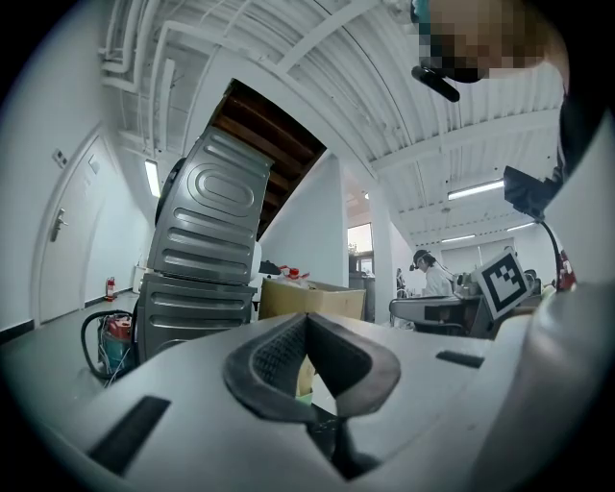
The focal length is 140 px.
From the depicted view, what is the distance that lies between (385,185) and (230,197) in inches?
98.29

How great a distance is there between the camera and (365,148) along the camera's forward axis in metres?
1.734

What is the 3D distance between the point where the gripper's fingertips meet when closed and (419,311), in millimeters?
156

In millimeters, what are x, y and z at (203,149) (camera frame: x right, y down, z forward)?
(-538, -494, 577)

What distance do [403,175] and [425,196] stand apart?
102.5 centimetres

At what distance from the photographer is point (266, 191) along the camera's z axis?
1.877 metres

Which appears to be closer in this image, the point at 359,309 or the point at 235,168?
the point at 235,168

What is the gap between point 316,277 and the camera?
1.440 meters

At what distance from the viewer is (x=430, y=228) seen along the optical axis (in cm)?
397.0

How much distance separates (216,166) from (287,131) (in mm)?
1142

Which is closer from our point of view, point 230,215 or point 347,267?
point 230,215

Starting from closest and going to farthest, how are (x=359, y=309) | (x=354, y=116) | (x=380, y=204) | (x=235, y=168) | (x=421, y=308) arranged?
(x=421, y=308)
(x=235, y=168)
(x=359, y=309)
(x=354, y=116)
(x=380, y=204)

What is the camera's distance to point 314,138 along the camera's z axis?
1.555m

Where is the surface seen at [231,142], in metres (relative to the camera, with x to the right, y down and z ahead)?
(-0.444, -0.597, 0.690)

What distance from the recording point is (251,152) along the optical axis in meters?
0.786

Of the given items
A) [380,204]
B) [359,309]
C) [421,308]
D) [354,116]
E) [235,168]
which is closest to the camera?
[421,308]

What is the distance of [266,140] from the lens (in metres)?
1.405

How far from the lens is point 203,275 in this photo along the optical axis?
0.545m

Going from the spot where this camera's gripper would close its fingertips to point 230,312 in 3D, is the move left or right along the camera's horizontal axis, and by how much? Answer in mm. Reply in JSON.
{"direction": "left", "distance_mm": 370}

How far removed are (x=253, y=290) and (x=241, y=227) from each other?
0.333 metres

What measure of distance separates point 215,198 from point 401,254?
20.681 ft

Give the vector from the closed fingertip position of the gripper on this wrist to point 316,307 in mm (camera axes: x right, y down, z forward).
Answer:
(39, 258, 568)

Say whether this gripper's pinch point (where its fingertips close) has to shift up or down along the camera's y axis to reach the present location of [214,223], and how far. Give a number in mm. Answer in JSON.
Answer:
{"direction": "up", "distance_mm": 152}

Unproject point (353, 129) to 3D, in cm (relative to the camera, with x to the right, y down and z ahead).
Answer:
(56.4, -141.9, 146.4)

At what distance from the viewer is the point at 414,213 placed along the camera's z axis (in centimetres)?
319.6

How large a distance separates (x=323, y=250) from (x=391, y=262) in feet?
3.358

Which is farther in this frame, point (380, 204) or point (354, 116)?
point (380, 204)
